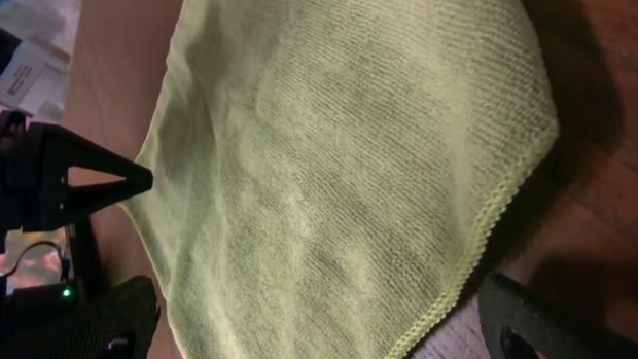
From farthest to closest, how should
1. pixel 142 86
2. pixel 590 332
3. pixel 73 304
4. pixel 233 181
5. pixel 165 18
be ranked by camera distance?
pixel 73 304 > pixel 142 86 > pixel 165 18 > pixel 233 181 > pixel 590 332

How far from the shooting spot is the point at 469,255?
104 mm

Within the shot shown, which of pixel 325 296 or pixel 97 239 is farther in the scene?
pixel 97 239

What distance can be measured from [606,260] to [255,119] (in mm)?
173

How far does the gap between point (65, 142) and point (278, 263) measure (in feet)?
0.58

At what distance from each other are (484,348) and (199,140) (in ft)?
0.74

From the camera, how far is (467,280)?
0.369 feet

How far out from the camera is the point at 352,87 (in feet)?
0.50

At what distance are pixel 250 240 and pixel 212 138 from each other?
0.09 m

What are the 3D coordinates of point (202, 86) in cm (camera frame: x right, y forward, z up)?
(-9.1, 25.7, 7.2)

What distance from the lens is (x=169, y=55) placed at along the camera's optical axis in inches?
12.17

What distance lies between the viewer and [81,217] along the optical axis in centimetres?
25.0

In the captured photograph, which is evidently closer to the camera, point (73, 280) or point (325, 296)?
point (325, 296)

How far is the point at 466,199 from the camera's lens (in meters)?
0.11

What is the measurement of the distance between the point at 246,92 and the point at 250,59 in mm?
21

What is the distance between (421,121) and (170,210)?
0.23m

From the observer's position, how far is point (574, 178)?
0.09 m

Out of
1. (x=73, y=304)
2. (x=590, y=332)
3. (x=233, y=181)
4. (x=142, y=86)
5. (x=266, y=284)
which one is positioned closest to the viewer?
(x=590, y=332)

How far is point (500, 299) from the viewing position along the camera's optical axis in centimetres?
8.6

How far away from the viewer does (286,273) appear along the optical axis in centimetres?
17.5

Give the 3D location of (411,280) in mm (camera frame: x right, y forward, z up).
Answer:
(34, 125, -38)

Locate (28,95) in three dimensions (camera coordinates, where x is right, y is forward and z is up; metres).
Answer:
(-0.174, 0.194, 0.050)

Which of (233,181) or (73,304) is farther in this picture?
(73,304)
